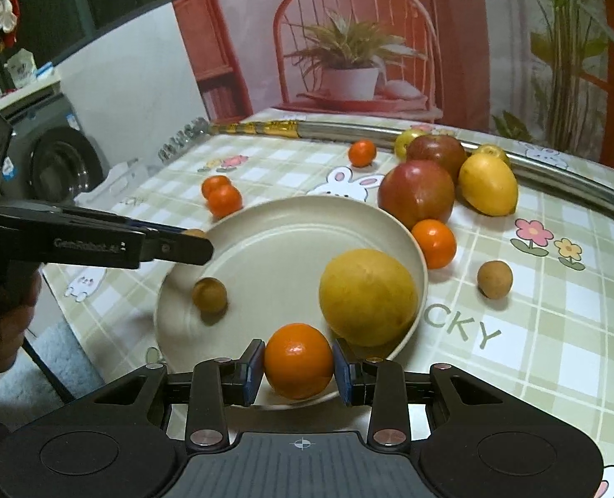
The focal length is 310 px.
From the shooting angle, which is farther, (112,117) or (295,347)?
(112,117)

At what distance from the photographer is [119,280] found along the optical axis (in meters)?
0.302

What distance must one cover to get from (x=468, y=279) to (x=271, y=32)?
771 millimetres

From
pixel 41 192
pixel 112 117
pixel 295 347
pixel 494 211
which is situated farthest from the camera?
pixel 112 117

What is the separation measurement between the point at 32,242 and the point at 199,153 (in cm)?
48.1

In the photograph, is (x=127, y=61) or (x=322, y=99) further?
(x=127, y=61)

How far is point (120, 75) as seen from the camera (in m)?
1.092

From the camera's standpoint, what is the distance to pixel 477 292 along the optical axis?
8.06 inches

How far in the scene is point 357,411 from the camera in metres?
0.159

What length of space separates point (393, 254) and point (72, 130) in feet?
5.031

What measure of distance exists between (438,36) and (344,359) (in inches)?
27.11

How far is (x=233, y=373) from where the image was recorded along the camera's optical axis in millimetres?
97

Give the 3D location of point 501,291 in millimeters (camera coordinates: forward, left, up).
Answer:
(184, -134, -27)

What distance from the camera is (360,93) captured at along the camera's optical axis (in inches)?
27.27

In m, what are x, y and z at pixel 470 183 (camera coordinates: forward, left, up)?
(0.251, -0.148, 0.062)

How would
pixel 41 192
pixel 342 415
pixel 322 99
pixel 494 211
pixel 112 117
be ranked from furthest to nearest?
pixel 112 117 > pixel 41 192 > pixel 322 99 > pixel 494 211 > pixel 342 415

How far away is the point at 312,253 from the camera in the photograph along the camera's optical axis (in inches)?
10.32

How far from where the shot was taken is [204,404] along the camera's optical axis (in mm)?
67

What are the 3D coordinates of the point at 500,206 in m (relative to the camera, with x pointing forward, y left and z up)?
(0.241, -0.175, 0.042)

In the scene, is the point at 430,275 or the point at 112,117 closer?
the point at 430,275

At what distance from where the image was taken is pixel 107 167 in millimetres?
1324

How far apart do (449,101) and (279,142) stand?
0.418 meters

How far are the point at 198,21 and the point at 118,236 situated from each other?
2.998ft
